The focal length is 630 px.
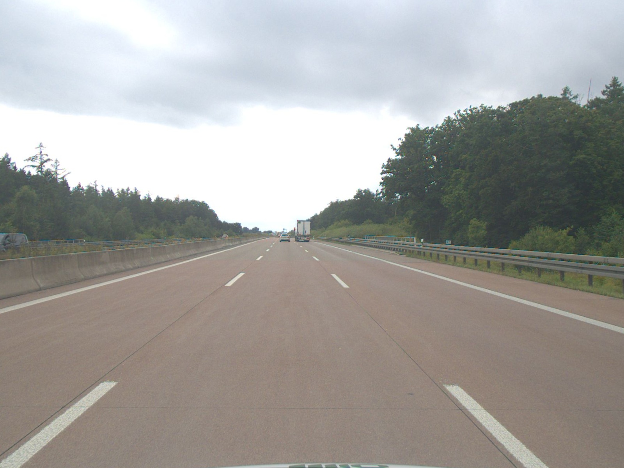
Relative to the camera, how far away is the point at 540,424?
5.16 metres

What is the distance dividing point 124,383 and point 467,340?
197 inches

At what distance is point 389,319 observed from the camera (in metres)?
11.5

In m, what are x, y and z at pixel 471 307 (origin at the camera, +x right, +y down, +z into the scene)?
(3.41, 1.50, 13.51)

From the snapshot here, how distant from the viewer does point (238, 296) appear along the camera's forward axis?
1529 cm

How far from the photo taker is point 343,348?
849 cm

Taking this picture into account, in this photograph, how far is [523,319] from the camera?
11.7 metres

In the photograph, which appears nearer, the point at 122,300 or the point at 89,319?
the point at 89,319

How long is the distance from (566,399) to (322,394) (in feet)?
7.45

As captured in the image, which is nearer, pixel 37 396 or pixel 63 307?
pixel 37 396

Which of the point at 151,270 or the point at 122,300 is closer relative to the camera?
the point at 122,300

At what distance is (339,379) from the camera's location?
670 centimetres

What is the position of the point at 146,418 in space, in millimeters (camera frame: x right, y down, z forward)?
(-1364, 1449, 5188)

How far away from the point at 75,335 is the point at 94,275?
1176 centimetres

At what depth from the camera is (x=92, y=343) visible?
28.5 feet

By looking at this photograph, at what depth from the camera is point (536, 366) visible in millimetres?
7439

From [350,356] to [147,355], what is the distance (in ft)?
8.35

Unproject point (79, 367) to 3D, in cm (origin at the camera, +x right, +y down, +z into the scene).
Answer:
(-267, 146, 719)

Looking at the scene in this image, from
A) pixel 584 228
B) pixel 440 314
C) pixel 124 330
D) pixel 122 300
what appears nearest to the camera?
pixel 124 330

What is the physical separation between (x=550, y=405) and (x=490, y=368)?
1.55 m

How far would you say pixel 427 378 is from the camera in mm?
6741

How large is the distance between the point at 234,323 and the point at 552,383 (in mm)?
5612

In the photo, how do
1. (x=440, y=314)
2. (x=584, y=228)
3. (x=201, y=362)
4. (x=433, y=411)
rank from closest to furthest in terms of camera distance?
(x=433, y=411)
(x=201, y=362)
(x=440, y=314)
(x=584, y=228)
